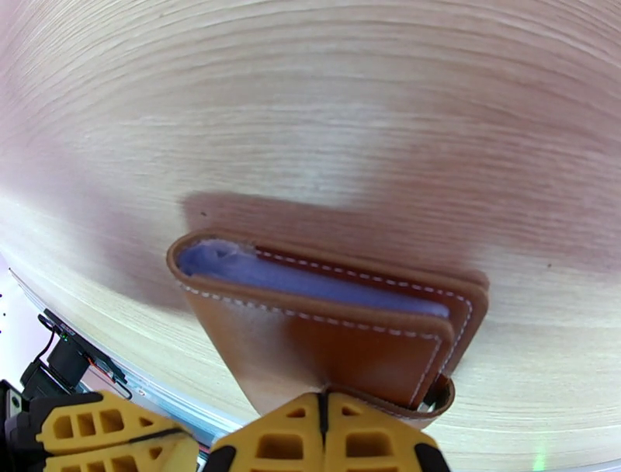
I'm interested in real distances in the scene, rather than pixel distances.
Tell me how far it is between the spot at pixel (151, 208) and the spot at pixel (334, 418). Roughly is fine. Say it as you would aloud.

eight centimetres

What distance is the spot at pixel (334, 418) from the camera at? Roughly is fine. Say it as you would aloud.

seven centimetres

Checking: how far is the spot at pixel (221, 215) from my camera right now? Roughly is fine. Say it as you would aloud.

eight centimetres

